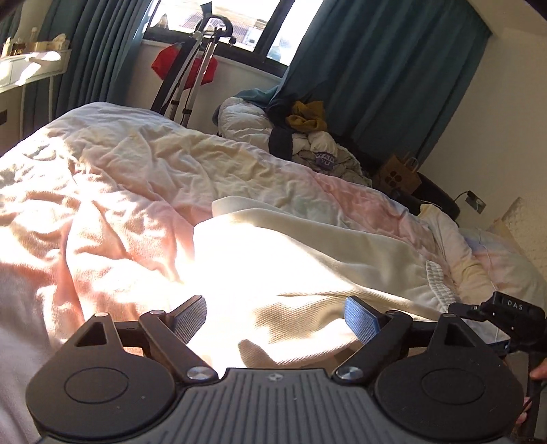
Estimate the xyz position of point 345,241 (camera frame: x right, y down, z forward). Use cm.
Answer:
(9.4, 0.3, 34.4)

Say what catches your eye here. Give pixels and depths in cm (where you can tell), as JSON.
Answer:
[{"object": "pink-and-blue duvet", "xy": [102, 212], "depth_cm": 27.0}, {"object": "cream knit sweatpants", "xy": [307, 259]}, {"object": "window", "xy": [218, 20]}]

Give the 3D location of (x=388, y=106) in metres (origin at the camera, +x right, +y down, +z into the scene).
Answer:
(0.836, -0.989, 1.593)

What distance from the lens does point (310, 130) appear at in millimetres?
1224

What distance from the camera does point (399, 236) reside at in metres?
0.683

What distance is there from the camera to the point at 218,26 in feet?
2.975

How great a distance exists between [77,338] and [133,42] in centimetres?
172.2

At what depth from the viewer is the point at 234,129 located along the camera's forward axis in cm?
108.5

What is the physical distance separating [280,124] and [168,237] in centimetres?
111.3

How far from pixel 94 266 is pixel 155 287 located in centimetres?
7.0

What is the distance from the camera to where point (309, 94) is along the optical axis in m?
1.414

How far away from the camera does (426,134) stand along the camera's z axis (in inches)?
69.94

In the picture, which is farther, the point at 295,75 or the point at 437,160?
the point at 437,160

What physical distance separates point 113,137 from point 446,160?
2199 millimetres

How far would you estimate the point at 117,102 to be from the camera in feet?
4.083

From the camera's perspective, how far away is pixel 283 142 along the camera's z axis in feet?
3.792

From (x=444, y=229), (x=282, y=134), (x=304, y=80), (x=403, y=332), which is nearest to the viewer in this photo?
(x=403, y=332)

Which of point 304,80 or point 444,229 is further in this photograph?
point 304,80
